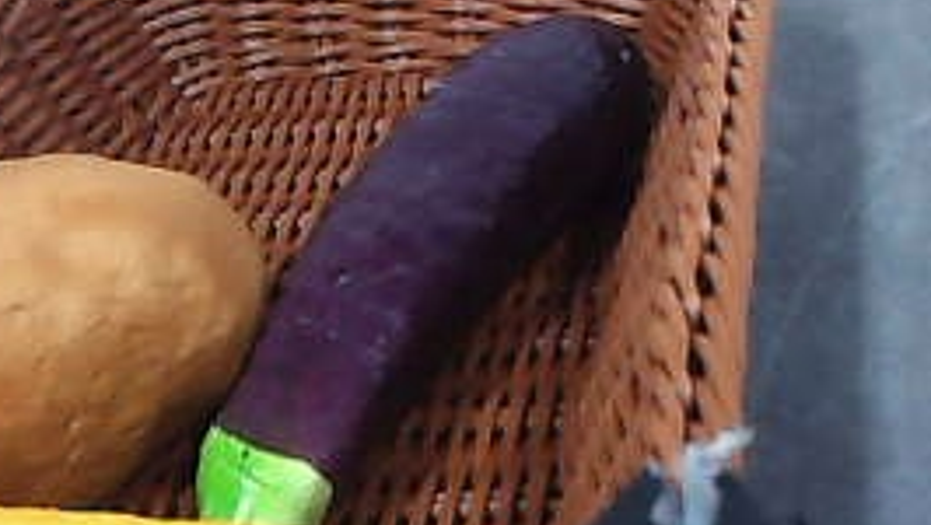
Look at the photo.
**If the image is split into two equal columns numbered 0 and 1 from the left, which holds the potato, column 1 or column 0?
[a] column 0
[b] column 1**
[a]

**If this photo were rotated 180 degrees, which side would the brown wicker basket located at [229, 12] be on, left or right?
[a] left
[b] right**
[b]

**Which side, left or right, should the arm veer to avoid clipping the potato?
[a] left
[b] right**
[b]

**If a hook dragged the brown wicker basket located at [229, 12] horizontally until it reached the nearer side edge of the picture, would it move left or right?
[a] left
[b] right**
[a]

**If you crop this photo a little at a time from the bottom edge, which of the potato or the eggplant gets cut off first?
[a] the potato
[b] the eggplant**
[a]

